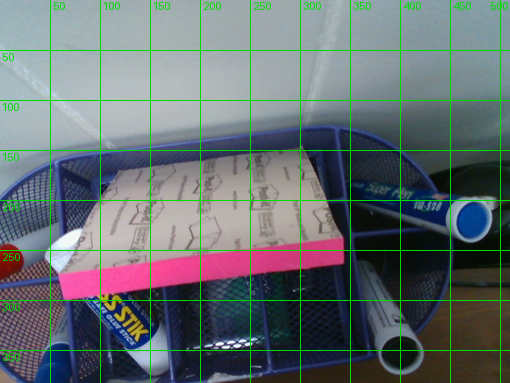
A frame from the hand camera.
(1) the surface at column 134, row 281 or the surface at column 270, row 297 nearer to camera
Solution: Should be the surface at column 134, row 281.
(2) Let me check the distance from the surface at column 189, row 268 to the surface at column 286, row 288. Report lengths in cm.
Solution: They're about 11.1 centimetres apart.
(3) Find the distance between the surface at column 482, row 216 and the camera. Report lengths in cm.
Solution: 21.3 centimetres or so.
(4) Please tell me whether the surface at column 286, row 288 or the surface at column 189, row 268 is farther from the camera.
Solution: The surface at column 286, row 288.
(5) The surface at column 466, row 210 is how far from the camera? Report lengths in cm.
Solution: I'd estimate 21.3 centimetres.
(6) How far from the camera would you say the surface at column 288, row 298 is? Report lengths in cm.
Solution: The depth is 29.2 centimetres.
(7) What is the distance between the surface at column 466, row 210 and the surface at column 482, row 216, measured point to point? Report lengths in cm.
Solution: That's roughly 0.7 centimetres.
